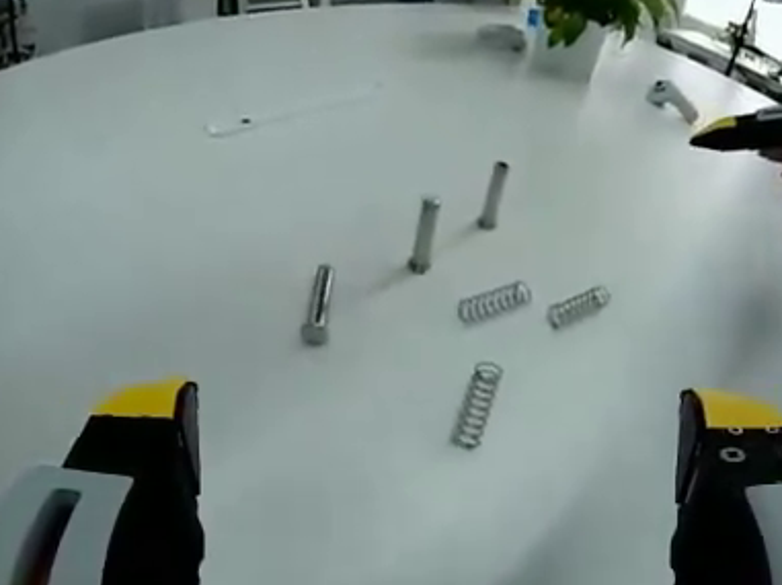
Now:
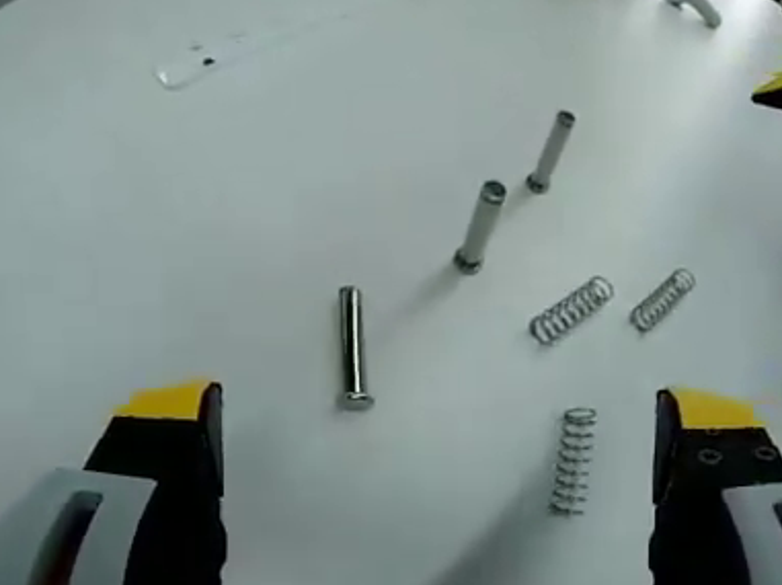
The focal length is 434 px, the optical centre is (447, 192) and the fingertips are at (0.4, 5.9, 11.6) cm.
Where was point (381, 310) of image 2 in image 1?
[347, 287]
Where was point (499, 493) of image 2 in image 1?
[415, 421]
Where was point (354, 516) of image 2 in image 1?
[297, 420]
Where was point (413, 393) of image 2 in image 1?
[360, 343]
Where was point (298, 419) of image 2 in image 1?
[267, 360]
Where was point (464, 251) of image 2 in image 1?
[415, 257]
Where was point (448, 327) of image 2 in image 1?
[395, 305]
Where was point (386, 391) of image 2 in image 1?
[341, 339]
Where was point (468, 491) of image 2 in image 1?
[390, 416]
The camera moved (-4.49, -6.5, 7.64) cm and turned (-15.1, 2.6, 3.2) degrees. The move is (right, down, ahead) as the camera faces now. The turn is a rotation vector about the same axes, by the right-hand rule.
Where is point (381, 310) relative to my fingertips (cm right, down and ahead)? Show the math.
Match in image 1: (347, 287)
Lens distortion: small
Without the rotation = (347, 287) rotated by (15.1, -2.6, -3.2) degrees = (331, 177)
Parallax in y = 177 - 310 = -133 px
Pixels from centre = 177 - 192 = -15 px
Depth = (focal length * move down - pixels from centre * move ahead) / parallax = (434 * (-6.5) - (-15) * 7.64) / (-133) = (-2821 - (-114.6)) / (-133) = -2706.4 / (-133) = 20.3 cm
Right of the camera: about -3.2 cm
Down from the camera: about 5.7 cm
From the fingertips = (right, down, depth) - fingertips = (-3.2, 5.7, 20.3) - (0.4, 5.9, 11.6) = (-3.6, -0.2, 8.7) cm
Between the fingers? no
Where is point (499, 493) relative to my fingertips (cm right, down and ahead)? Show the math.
Match in image 1: (415, 421)
Lens distortion: too large to triangulate
Estimated depth: about 15.3 cm
Right of the camera: about 2.3 cm
Down from the camera: about 13.0 cm
From the fingertips = (right, down, depth) - fingertips = (2.3, 13.0, 15.3) - (0.4, 5.9, 11.6) = (1.9, 7.1, 3.7) cm
Between the fingers? no
